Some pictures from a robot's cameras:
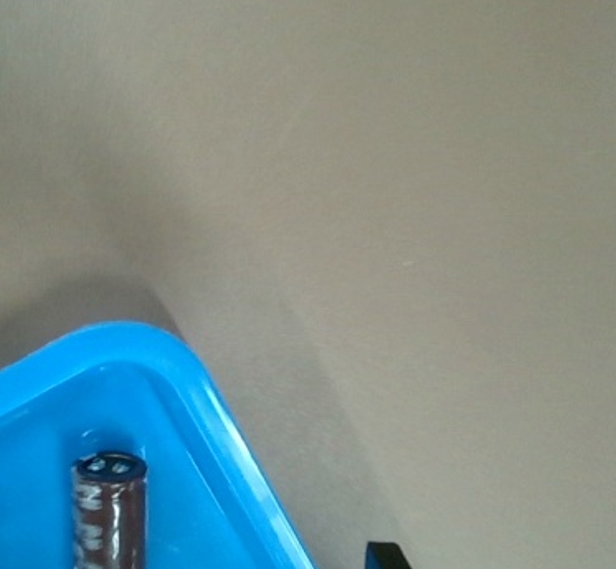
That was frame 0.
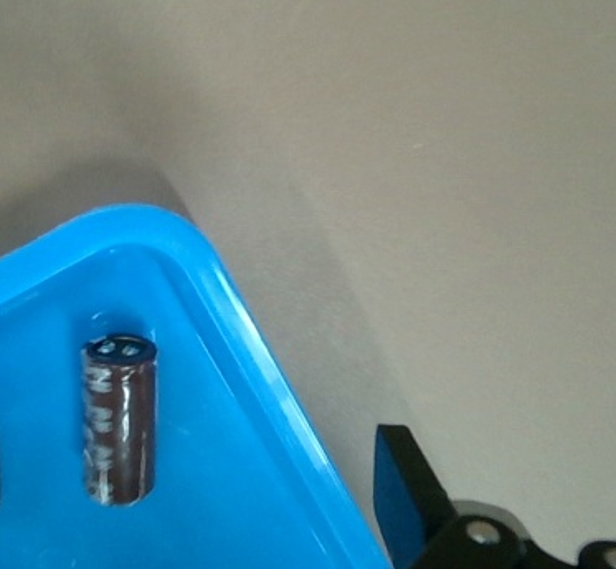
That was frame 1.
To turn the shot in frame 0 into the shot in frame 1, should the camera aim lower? yes
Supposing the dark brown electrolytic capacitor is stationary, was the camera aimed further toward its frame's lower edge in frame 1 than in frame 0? yes
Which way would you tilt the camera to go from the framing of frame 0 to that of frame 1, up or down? down
